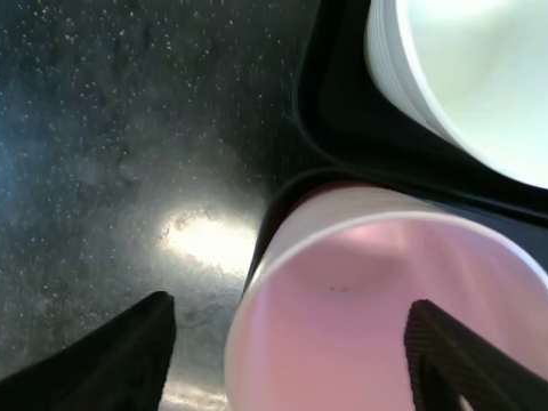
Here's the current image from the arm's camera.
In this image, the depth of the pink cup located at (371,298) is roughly 16 cm.
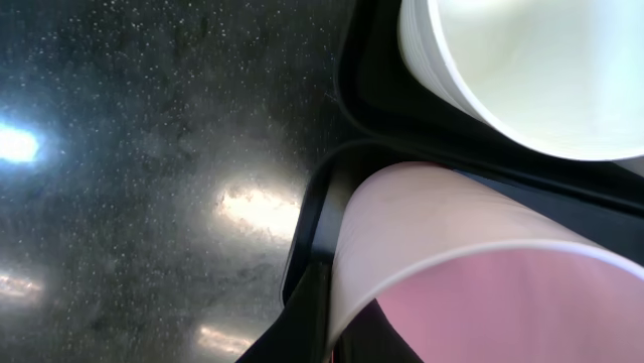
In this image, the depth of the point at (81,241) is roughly 17 cm.
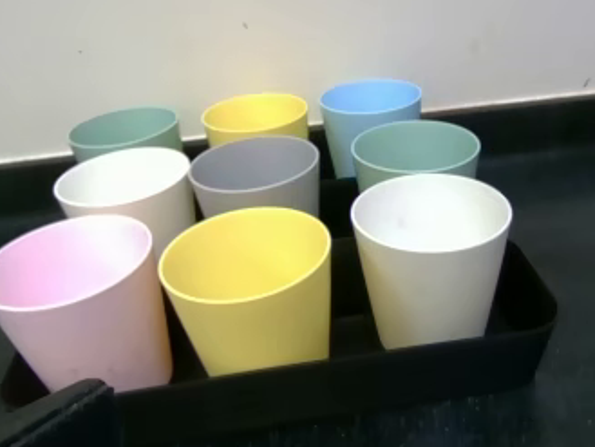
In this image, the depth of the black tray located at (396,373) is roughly 26 cm.
